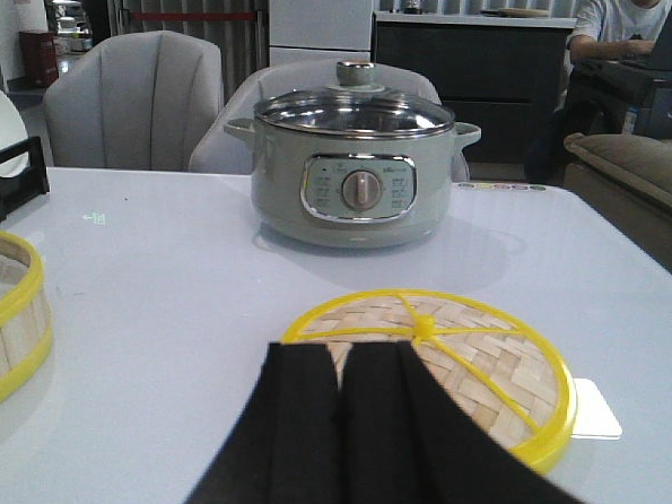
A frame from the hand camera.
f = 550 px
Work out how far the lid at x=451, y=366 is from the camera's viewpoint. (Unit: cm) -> 38.5 cm
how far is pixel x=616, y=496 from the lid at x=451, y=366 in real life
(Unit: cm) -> 11.9 cm
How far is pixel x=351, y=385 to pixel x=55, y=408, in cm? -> 35.4 cm
